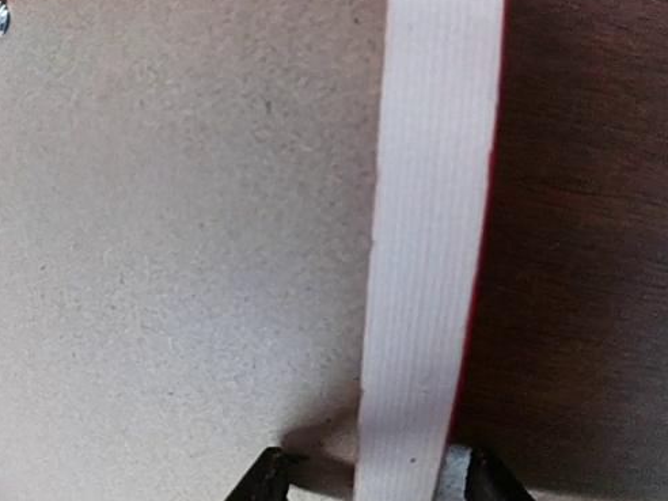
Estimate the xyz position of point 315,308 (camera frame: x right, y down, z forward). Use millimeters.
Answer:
(-4, 12, 94)

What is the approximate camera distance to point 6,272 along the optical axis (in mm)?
138

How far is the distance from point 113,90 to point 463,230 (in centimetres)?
8.9

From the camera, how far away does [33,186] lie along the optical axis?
120 mm

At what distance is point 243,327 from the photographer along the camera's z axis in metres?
0.103

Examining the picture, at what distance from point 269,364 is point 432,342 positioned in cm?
4.3

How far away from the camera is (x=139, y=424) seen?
12.5 cm

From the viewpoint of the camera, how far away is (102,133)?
10.5 centimetres

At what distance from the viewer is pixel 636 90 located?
0.062m

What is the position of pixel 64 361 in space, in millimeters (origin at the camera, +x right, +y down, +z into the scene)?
(-92, 38, 135)

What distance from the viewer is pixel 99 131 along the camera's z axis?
4.12 inches

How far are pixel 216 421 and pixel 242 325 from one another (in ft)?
0.101

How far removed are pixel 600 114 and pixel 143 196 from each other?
99 mm

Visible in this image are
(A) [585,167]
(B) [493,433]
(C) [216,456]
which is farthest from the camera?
(C) [216,456]

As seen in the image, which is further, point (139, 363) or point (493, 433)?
point (139, 363)

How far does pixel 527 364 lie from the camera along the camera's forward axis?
0.269 ft

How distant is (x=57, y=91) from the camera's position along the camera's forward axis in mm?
107

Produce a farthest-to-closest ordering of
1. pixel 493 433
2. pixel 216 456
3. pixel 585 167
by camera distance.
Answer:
1. pixel 216 456
2. pixel 493 433
3. pixel 585 167

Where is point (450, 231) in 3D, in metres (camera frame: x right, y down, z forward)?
(0.018, -0.003, 0.069)

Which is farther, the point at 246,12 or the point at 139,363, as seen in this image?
the point at 139,363

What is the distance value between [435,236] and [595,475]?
0.227 ft

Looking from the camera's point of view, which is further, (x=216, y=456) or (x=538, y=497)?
(x=216, y=456)

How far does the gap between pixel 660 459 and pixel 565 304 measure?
0.154 ft
